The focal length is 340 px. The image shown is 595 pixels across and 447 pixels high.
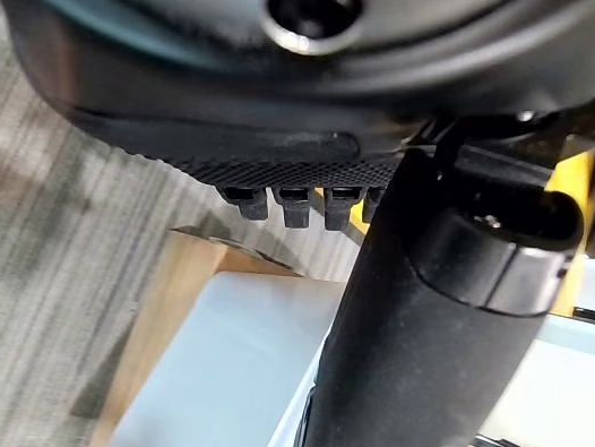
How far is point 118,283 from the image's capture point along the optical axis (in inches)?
25.04

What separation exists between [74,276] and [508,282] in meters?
0.67

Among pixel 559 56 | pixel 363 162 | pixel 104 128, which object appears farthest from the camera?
pixel 363 162

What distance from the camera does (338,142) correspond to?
6.7cm

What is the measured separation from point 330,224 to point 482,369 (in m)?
0.14

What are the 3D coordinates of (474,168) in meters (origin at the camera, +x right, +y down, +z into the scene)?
(0.032, -0.010, 0.060)

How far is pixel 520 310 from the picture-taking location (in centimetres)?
5.9

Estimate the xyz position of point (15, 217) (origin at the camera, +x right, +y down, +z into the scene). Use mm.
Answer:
(-405, -6, 533)

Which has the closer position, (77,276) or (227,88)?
(227,88)

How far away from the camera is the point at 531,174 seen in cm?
5.9

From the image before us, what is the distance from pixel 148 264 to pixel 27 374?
0.796ft

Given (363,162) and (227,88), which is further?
(363,162)

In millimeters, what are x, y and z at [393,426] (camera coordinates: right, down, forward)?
(22, 48, 76)

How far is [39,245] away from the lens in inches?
21.87

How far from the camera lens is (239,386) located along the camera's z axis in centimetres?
41.4

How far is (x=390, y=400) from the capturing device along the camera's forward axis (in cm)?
7.3

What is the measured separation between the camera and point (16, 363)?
0.55 metres

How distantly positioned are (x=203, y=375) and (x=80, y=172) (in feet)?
1.21

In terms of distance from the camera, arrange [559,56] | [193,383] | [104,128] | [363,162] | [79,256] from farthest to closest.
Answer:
[79,256] > [193,383] > [363,162] > [104,128] > [559,56]

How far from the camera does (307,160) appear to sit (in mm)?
76

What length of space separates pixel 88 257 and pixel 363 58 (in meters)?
0.66

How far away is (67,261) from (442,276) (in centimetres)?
65.6

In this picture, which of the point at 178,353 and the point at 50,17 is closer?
the point at 50,17
